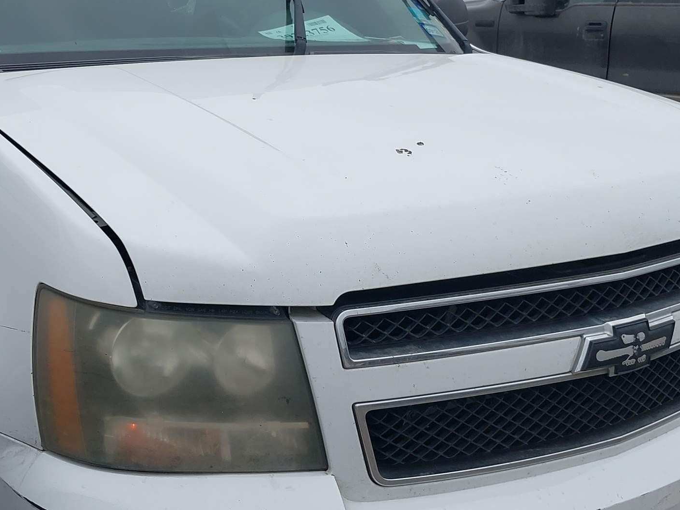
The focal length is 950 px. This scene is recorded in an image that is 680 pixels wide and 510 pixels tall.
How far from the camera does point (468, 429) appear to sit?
158 centimetres

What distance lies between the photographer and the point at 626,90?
258 cm

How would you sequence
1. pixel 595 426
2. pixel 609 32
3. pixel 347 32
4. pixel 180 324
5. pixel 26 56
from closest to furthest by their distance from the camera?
pixel 180 324, pixel 595 426, pixel 26 56, pixel 347 32, pixel 609 32

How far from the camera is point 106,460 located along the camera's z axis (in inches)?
56.6

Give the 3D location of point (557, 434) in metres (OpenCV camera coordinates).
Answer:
(0.37, 0.31, 1.65)

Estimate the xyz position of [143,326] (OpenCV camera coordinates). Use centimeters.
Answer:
(-30, 11, 142)

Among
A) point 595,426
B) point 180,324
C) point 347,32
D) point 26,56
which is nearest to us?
point 180,324

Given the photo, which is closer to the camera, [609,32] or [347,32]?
[347,32]

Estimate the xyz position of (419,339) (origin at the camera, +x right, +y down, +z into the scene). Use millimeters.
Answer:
(126, 133, 1515)

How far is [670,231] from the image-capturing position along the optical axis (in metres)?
1.75

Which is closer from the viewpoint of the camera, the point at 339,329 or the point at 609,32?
the point at 339,329

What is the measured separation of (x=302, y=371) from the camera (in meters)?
1.45

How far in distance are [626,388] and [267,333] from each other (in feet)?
2.26

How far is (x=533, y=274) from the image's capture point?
159cm

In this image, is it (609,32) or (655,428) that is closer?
(655,428)

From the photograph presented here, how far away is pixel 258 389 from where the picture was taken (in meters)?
1.45

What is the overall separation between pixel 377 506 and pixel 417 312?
1.01 feet

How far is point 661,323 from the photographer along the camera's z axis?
1702 millimetres

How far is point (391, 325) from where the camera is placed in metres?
1.50

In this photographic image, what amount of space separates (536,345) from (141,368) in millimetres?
633

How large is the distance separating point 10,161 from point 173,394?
53 centimetres

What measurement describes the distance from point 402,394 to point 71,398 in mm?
506

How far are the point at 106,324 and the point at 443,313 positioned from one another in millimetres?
528
